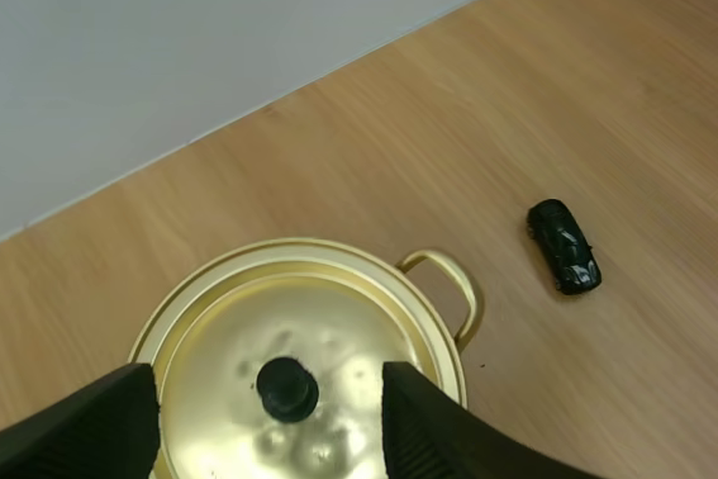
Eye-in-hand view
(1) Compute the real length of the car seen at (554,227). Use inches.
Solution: 2.6 inches
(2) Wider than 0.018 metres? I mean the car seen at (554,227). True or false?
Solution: true
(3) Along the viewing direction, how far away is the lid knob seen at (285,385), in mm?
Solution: 219 millimetres
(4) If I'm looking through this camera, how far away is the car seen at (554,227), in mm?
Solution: 335 millimetres
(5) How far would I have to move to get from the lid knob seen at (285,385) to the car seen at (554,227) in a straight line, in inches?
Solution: 8.8 inches
